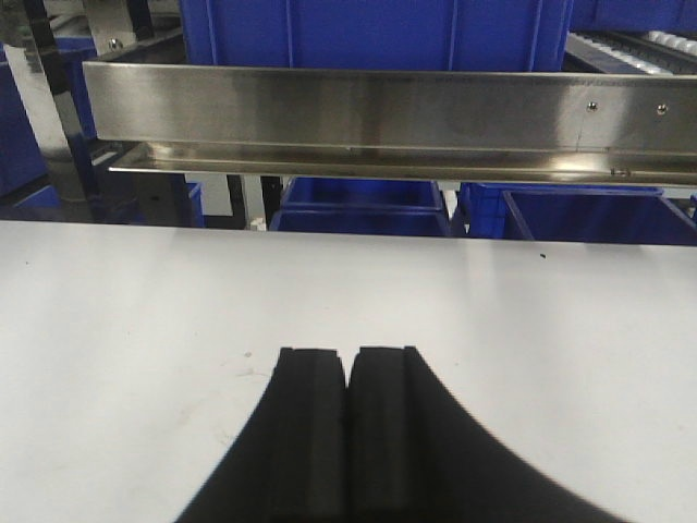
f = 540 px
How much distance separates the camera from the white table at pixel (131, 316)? Roughly 46.5 cm.
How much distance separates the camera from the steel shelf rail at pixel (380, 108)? Roughly 47.0 cm.
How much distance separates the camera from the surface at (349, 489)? Roughly 7.7 cm.
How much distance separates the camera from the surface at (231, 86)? Roughly 47.1 cm.
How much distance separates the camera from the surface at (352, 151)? Roughly 51.2 cm.
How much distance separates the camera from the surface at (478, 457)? Roughly 7.7 cm.
